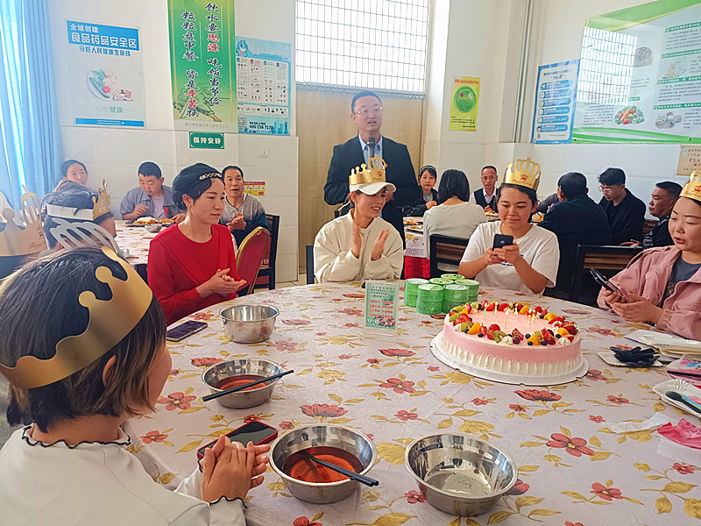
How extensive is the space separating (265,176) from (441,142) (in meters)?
2.49

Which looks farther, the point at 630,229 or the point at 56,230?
the point at 630,229

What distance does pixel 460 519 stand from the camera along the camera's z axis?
2.74ft

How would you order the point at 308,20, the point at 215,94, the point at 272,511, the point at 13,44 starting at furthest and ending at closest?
the point at 308,20, the point at 215,94, the point at 13,44, the point at 272,511

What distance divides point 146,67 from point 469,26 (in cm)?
402

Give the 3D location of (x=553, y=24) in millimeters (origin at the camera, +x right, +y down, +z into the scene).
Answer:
(2561, -3014, 6070)

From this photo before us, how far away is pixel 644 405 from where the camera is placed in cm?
127

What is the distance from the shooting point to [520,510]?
863 mm

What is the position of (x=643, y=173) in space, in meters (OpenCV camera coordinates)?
(3.11, -0.95, 5.11)

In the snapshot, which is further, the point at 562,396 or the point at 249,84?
the point at 249,84

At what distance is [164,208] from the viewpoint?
468 centimetres

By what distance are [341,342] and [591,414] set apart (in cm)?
78

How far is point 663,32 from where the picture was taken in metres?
4.88

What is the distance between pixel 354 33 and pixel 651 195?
13.0ft

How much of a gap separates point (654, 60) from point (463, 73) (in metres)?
2.20

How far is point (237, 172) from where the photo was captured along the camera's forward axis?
4.38 m

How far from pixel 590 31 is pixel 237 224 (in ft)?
15.4

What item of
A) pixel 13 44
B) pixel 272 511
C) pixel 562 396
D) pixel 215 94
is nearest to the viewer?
pixel 272 511

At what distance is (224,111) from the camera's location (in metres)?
4.94

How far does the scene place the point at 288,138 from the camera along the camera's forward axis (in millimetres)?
5363

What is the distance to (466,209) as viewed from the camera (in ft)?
12.3

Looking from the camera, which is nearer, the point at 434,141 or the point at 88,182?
the point at 88,182

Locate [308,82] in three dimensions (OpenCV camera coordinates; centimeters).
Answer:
(-51, -222, 593)
